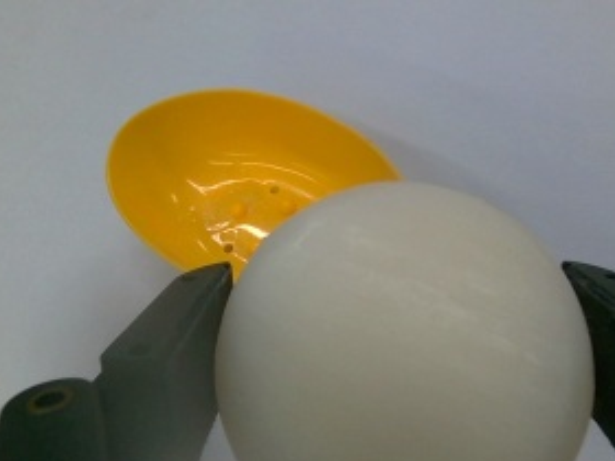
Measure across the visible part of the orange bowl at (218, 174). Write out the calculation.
Physical span ≈ 8.6 cm
Edge pixels: (132, 227), (322, 112)
Apparent span = √((322 − 132)² + (227 − 112)²) = 222 px
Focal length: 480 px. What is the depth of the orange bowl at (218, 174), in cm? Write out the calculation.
Distance from the camera = focal length × physical span / apparent span = 480 × 8.6 / 222 = 18.6 cm
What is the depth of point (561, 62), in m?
0.236
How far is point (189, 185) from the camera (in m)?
0.198
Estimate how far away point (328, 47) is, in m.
0.265
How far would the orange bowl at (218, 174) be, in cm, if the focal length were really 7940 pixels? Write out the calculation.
Distance from the camera = focal length × physical span / apparent span = 7940 × 8.6 / 222 = 307.6 cm
